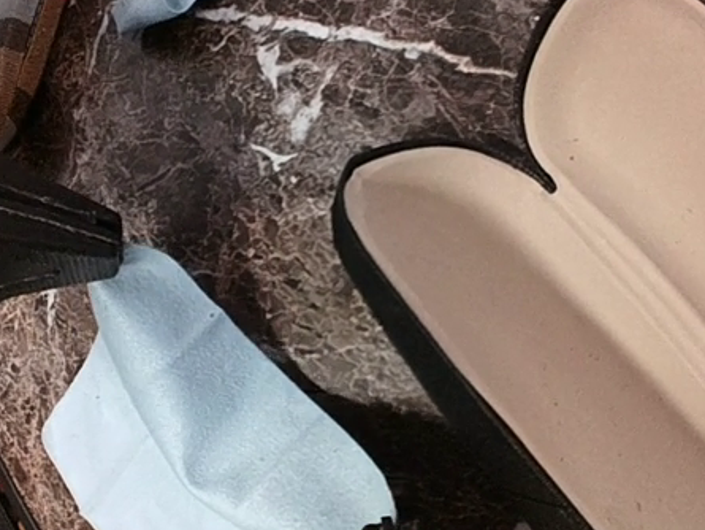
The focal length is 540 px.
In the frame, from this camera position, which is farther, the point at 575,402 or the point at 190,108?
the point at 190,108

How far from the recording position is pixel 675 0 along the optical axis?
3.40 inches

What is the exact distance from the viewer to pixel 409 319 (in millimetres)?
89

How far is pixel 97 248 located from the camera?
11.5 cm

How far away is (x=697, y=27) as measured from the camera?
0.088m

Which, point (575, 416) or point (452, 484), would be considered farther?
point (452, 484)

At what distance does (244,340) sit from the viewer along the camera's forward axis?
0.139 m

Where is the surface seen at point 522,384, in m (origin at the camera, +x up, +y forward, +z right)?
(-0.021, 0.088, 0.029)

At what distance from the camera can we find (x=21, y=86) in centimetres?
20.8

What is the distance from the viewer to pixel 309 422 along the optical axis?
4.88 inches

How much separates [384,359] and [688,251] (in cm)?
8.2

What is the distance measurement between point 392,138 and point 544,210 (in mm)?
51

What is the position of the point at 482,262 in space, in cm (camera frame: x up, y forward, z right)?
(0.1, 11.0, 2.7)

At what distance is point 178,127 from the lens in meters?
0.187

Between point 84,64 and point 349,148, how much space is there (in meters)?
0.150

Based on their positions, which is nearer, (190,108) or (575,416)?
(575,416)

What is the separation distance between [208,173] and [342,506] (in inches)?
4.54
